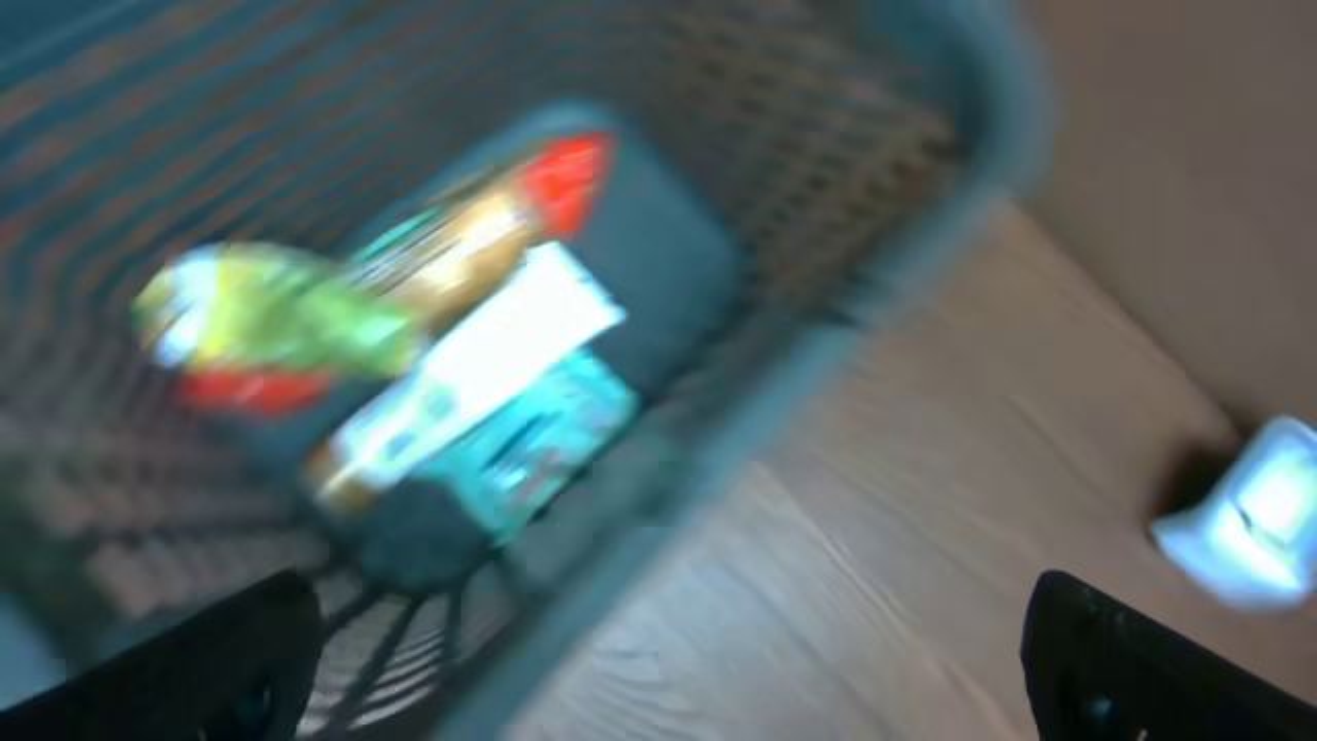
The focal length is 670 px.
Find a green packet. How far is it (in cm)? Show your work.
Pixel: (505, 466)
Edges: (463, 503), (601, 365)
Span in the image = √((601 - 463)² + (503 - 365)²) = 195 px
Actual span ≈ 12.9 cm
Depth = focal length · actual span / span in the image = 670 · 12.9 / 195 = 44.3 cm
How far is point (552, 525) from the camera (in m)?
0.40
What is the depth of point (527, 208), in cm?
45.3
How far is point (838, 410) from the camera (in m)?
0.55
